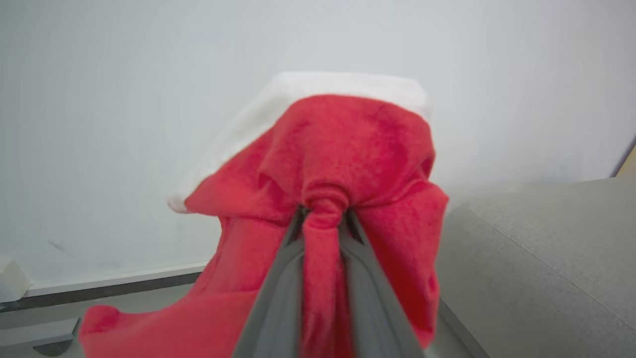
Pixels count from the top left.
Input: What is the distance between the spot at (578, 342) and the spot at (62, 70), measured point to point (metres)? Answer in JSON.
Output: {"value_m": 0.945}
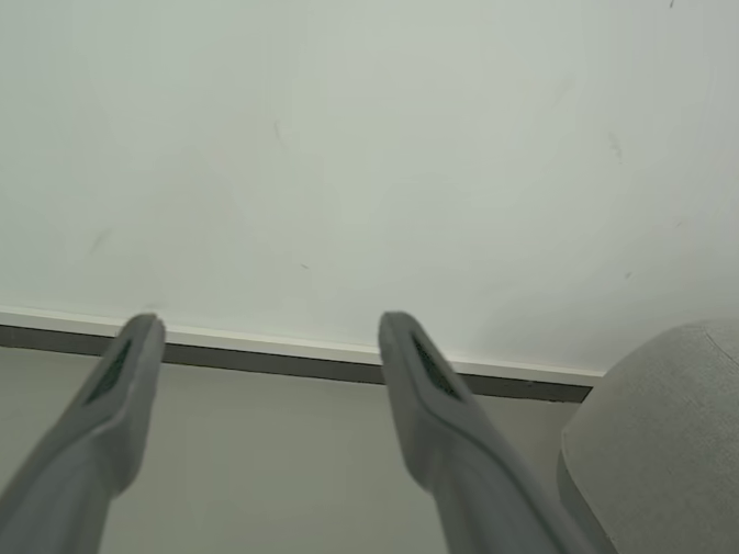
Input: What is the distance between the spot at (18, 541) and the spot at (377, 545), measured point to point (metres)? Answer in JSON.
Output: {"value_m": 0.658}
